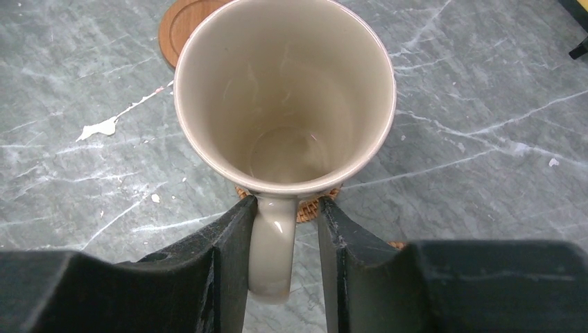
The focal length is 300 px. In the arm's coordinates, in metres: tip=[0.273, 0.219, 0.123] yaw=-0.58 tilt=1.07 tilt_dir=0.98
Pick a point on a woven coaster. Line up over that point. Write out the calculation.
Woven coaster: at (305, 216)
Spot straight below the gripper: (287, 202)
Error right in the picture ≈ 0.013 m
Error up in the picture ≈ -0.003 m
Picture right, in the arm's axes = (cos(yaw), sin(yaw)) = (cos(-0.58), sin(-0.58)) = (0.836, -0.548)
Picture up, in the arm's axes = (-sin(yaw), cos(yaw)) = (0.548, 0.836)
Move = error right × picture right + error up × picture up = 0.013 × (0.836, -0.548) + (-0.003) × (0.548, 0.836) = (0.009, -0.010) m
Goal = tip + move = (0.273, 0.219) + (0.009, -0.010) = (0.282, 0.209) m
Distance to move = √(0.009² + (-0.010)²) = 0.013 m
Lined up before moving (within 0.02 m)? 0.013 < 0.02, so yes
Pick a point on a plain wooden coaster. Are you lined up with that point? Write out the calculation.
Plain wooden coaster: at (172, 32)
Spot straight below the gripper: (287, 202)
Error right in the picture ≈ -0.112 m
Error up in the picture ≈ 0.165 m
Picture right, in the arm's axes = (cos(yaw), sin(yaw)) = (cos(-0.58), sin(-0.58)) = (0.836, -0.548)
Picture up, in the arm's axes = (-sin(yaw), cos(yaw)) = (0.548, 0.836)
Move = error right × picture right + error up × picture up = -0.112 × (0.836, -0.548) + 0.165 × (0.548, 0.836) = (-0.003, 0.199) m
Goal = tip + move = (0.273, 0.219) + (-0.003, 0.199) = (0.270, 0.418) m
Distance to move = √((-0.003)² + 0.199²) = 0.199 m
Lined up (within 0.02 m)? 0.199 ≥ 0.02, so no
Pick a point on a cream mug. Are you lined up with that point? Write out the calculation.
Cream mug: at (284, 86)
Spot straight below the gripper: (287, 202)
Error right in the picture ≈ -0.003 m
Error up in the picture ≈ 0.069 m
Picture right, in the arm's axes = (cos(yaw), sin(yaw)) = (cos(-0.58), sin(-0.58)) = (0.836, -0.548)
Picture up, in the arm's axes = (-sin(yaw), cos(yaw)) = (0.548, 0.836)
Move = error right × picture right + error up × picture up = -0.003 × (0.836, -0.548) + 0.069 × (0.548, 0.836) = (0.035, 0.059) m
Goal = tip + move = (0.273, 0.219) + (0.035, 0.059) = (0.308, 0.278) m
Distance to move = √(0.035² + 0.059²) = 0.069 m
Lined up (within 0.02 m)? 0.069 ≥ 0.02, so no
